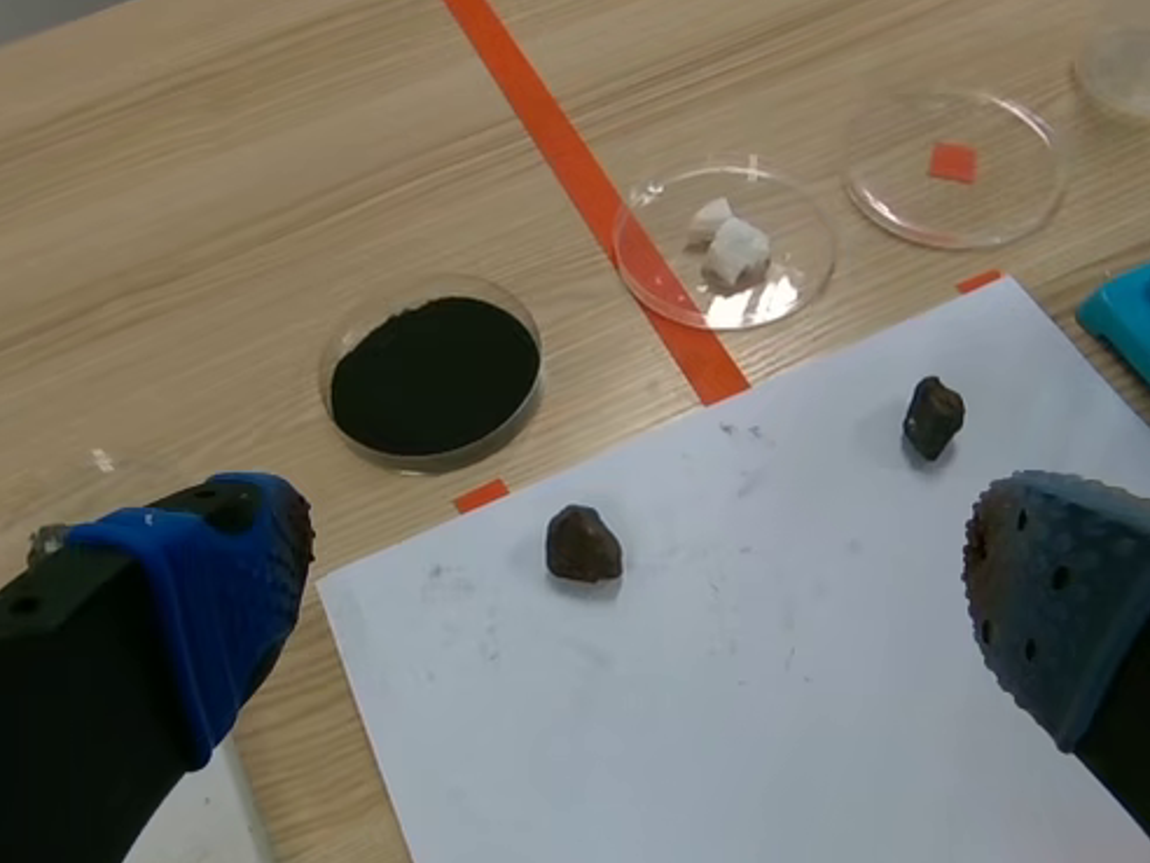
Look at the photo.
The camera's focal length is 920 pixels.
What's the distance to the dark rock at pixel (585, 553) from the camera position (cm)? Roughly is fine. Reply in plain English.
Answer: Along the camera's viewing axis, the dark rock at pixel (585, 553) is 31 centimeters out.
Determine whether the dark rock at pixel (585, 553) is wider than 4 centimeters. Answer yes or no.
Answer: no
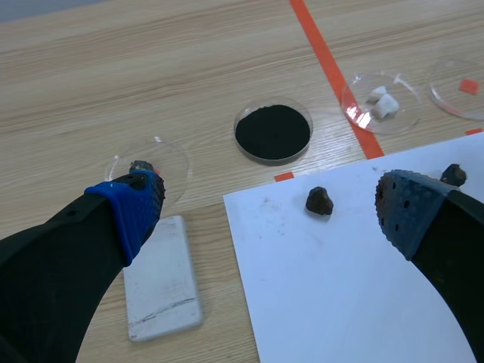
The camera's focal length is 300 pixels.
What's the distance to the dark rock at pixel (318, 203) from the camera position (cm)? Roughly is fine. Reply in plain English.
Answer: Along the camera's viewing axis, the dark rock at pixel (318, 203) is 29 centimeters out.
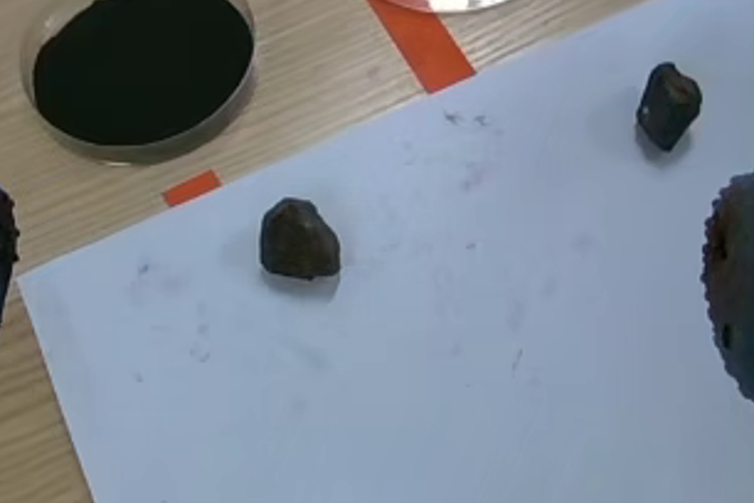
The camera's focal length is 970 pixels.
What's the distance to the dark rock at pixel (299, 247) from the camera position (cm)? Roughly is fine. Reply in plain English.
Answer: Along the camera's viewing axis, the dark rock at pixel (299, 247) is 31 centimeters out.
